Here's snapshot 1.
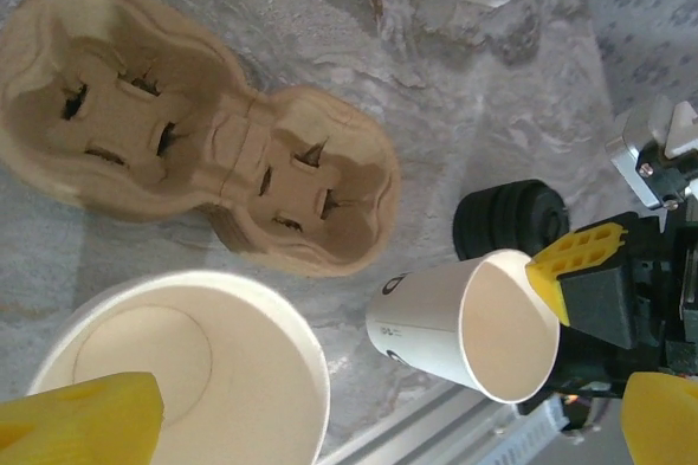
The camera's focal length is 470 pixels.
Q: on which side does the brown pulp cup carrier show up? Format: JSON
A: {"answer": "left"}
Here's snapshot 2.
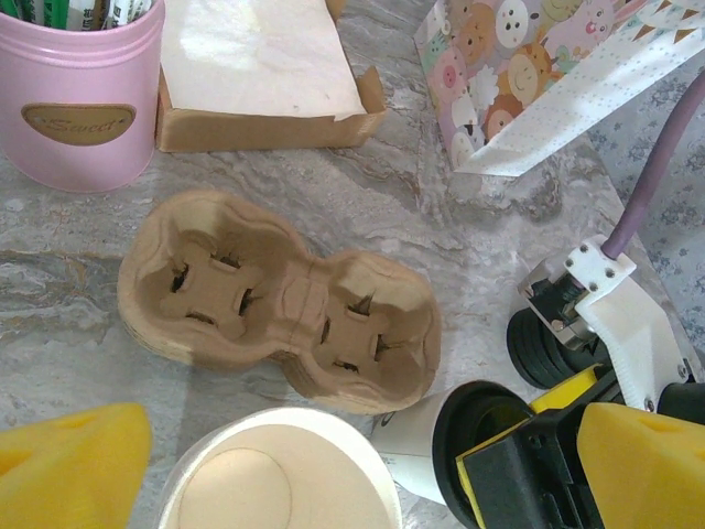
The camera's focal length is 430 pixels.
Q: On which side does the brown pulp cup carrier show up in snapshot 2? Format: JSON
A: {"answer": "left"}
